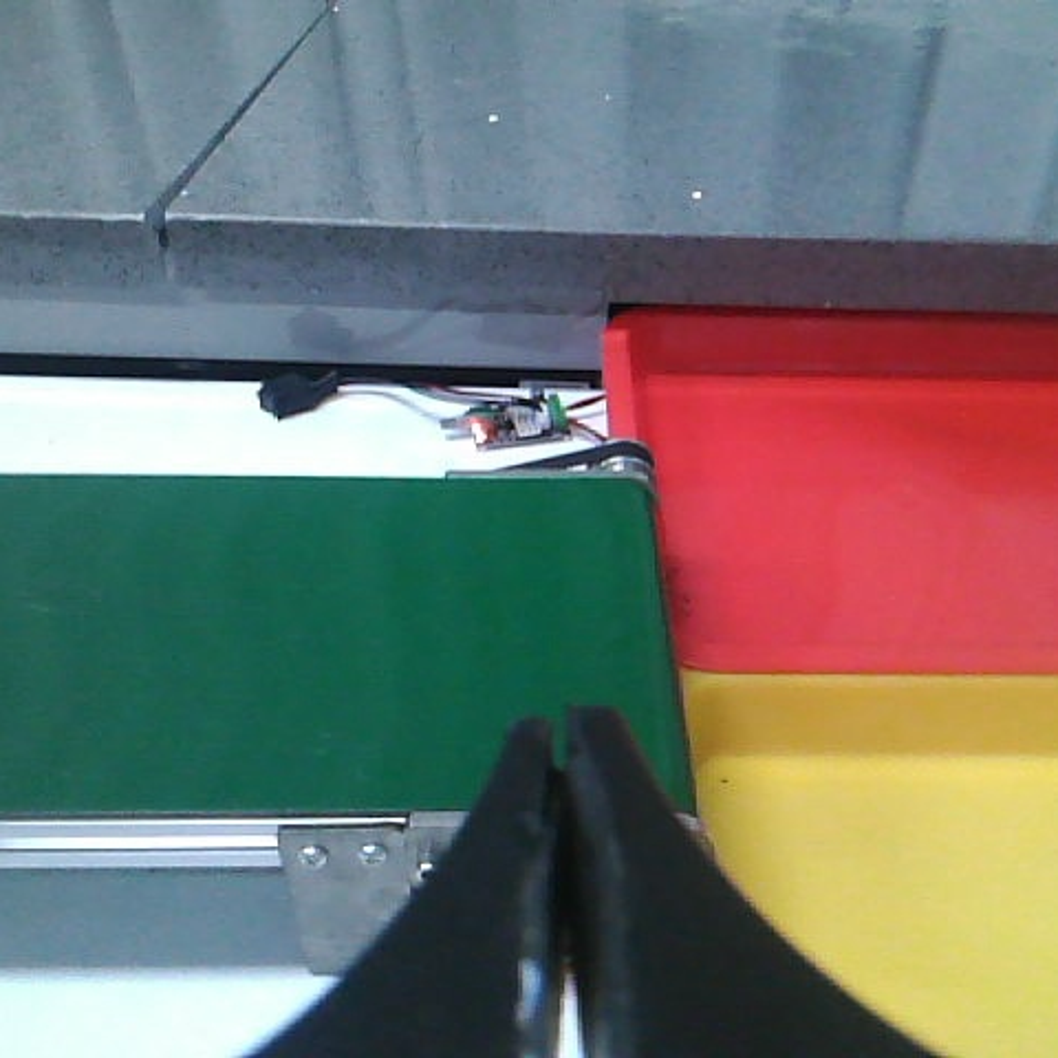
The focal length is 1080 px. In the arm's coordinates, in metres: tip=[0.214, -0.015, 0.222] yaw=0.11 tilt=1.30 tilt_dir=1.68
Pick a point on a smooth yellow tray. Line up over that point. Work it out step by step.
Smooth yellow tray: pixel (1017, 860)
Where the gripper would land: below the image
Error right in the image ≈ 0.146 m
Error up in the image ≈ 0.145 m
Image right, in the arm's axes = (cos(yaw), sin(yaw)) = (cos(0.11), sin(0.11)) = (0.994, 0.110)
Image up, in the arm's axes = (-sin(yaw), cos(yaw)) = (-0.110, 0.994)
Move = error right · image right + error up · image up = 0.146 · (0.994, 0.110) + 0.145 · (-0.110, 0.994) = (0.129, 0.160) m
Goal = tip + move = (0.214, -0.015) + (0.129, 0.160) = (0.343, 0.145) m
Distance to move = √(0.129² + 0.160²) = 0.206 m
Lined up before moving (within 0.02 m)? 0.206 ≥ 0.02, so no
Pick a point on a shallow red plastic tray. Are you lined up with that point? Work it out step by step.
Shallow red plastic tray: pixel (900, 494)
Where the gripper would land: below the image
Error right in the image ≈ 0.156 m
Error up in the image ≈ 0.337 m
Image right, in the arm's axes = (cos(yaw), sin(yaw)) = (cos(0.11), sin(0.11)) = (0.994, 0.110)
Image up, in the arm's axes = (-sin(yaw), cos(yaw)) = (-0.110, 0.994)
Move = error right · image right + error up · image up = 0.156 · (0.994, 0.110) + 0.337 · (-0.110, 0.994) = (0.118, 0.352) m
Goal = tip + move = (0.214, -0.015) + (0.118, 0.352) = (0.332, 0.337) m
Distance to move = √(0.118² + 0.352²) = 0.371 m
Lined up (within 0.02 m)? 0.371 ≥ 0.02, so no
